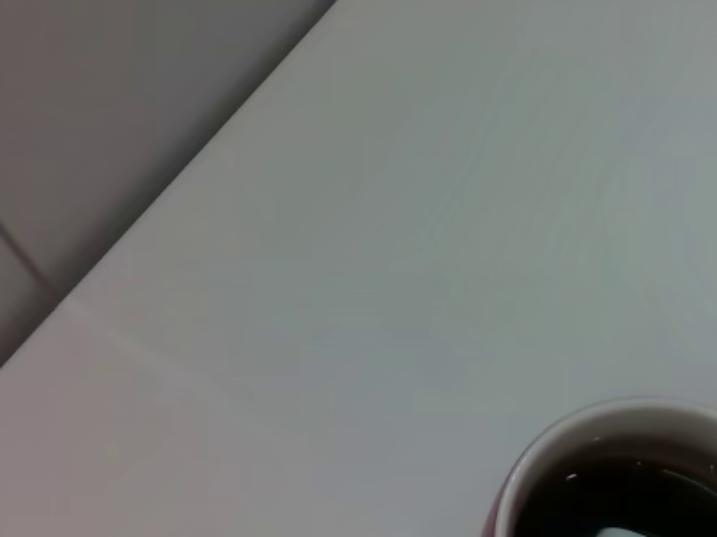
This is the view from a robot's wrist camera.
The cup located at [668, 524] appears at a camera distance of 29 centimeters.
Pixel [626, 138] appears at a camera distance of 39 centimeters.
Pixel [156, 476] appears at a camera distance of 34 centimeters.
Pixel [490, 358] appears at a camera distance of 35 centimeters.
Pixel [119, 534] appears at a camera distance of 34 centimeters.
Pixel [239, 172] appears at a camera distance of 41 centimeters.
